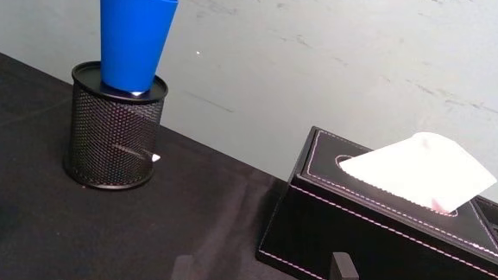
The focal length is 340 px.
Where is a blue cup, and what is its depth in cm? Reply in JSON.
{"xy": [137, 12], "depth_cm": 25.8}
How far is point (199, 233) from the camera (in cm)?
31.1
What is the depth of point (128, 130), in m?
0.298
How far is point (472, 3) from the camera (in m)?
0.513
